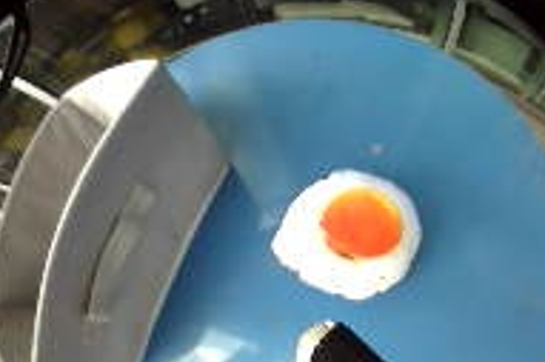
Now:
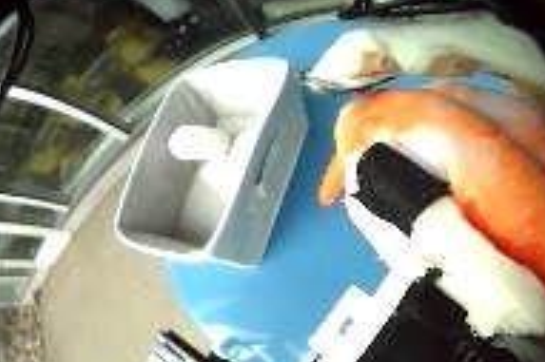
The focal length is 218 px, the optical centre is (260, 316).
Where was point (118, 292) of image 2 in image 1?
hidden
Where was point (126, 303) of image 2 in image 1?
hidden
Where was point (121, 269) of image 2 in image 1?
hidden
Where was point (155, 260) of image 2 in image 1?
hidden
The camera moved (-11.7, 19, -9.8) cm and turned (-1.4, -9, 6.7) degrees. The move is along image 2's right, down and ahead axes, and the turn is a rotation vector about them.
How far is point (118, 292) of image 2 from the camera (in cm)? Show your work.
In image 1: hidden, so can't triangulate
Depth ≈ 170.7 cm
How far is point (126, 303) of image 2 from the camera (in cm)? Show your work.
In image 1: hidden, so can't triangulate
Depth ≈ 167.5 cm
